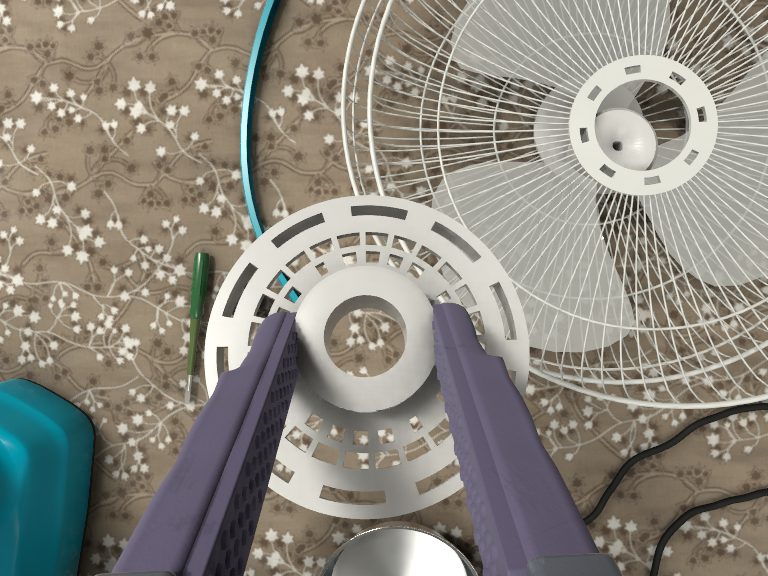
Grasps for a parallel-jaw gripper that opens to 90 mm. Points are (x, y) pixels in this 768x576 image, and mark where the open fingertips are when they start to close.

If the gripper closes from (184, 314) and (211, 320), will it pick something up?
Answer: Yes

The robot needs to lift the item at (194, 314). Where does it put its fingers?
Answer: [[180, 325], [213, 329]]

